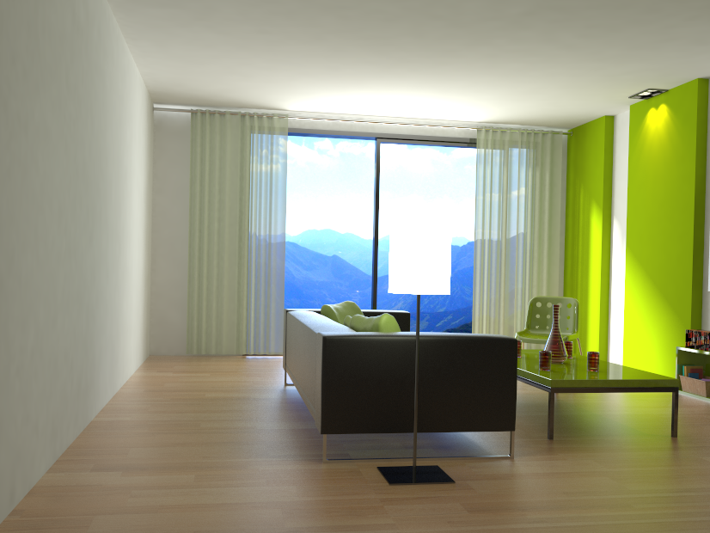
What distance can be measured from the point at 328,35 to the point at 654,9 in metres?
2.20

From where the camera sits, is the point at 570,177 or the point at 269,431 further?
the point at 570,177

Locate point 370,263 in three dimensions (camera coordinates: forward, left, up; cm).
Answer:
(1475, -31, 6)

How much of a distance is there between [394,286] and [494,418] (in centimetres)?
95

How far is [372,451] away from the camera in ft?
13.0

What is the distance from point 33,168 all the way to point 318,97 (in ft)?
15.2

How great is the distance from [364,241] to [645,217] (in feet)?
26.3

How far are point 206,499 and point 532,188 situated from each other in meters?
6.40

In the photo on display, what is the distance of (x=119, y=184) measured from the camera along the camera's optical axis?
223 inches

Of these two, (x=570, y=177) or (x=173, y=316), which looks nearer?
(x=173, y=316)

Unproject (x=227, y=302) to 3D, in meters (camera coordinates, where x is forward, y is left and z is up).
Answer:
(8.08, 1.35, -0.38)

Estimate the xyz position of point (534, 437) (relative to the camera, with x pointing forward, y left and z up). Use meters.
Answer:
(4.41, -1.04, -0.99)

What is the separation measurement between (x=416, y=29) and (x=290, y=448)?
303 cm

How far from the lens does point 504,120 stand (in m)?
8.40

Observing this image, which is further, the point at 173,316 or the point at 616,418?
the point at 173,316

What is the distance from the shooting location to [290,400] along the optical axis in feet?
18.0

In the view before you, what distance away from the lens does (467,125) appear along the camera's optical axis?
866 centimetres

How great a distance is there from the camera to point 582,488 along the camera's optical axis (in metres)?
3.35

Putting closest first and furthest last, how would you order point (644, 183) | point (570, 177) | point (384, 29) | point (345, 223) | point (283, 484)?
point (283, 484), point (384, 29), point (644, 183), point (570, 177), point (345, 223)

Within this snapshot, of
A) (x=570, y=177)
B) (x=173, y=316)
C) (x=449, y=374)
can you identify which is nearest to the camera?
(x=449, y=374)

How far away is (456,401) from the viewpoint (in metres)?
3.81

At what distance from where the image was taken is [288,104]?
7.87 m

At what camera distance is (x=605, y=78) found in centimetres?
651
